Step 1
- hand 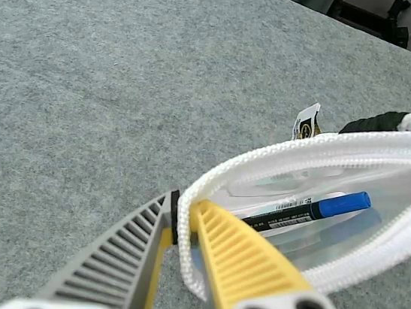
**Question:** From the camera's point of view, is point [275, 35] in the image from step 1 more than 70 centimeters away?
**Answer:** no

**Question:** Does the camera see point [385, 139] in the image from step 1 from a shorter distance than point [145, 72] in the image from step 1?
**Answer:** yes

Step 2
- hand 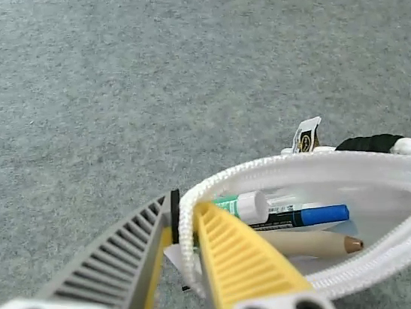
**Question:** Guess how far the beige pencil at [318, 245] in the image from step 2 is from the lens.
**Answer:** That's 15.1 centimeters.

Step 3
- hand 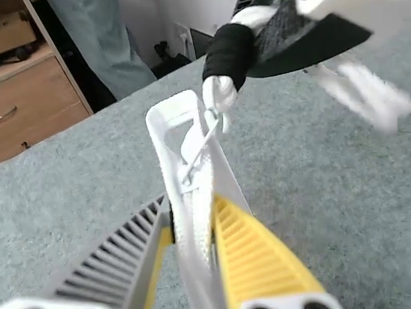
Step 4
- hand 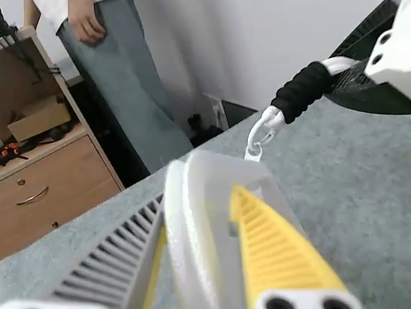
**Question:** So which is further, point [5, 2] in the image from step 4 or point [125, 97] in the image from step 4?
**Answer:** It's point [5, 2] in the image from step 4.

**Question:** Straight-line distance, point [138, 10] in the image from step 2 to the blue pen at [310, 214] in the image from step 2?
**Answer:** It comes to 42.2 centimeters.

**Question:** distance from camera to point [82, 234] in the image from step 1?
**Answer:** The depth is 29.0 centimeters.

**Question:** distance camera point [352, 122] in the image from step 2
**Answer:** About 39.2 centimeters.

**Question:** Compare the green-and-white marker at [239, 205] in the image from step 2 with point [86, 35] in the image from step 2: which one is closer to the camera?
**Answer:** The green-and-white marker at [239, 205] in the image from step 2 is in front.

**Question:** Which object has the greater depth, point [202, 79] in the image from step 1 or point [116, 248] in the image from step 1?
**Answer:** Point [202, 79] in the image from step 1 is the more distant one.

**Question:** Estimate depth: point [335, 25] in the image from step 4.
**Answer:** Point [335, 25] in the image from step 4 sits about 77.8 centimeters away.

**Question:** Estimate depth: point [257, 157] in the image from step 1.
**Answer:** Roughly 13.7 centimeters.

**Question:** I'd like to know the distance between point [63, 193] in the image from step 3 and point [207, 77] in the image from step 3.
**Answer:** That's roughly 37.8 centimeters.

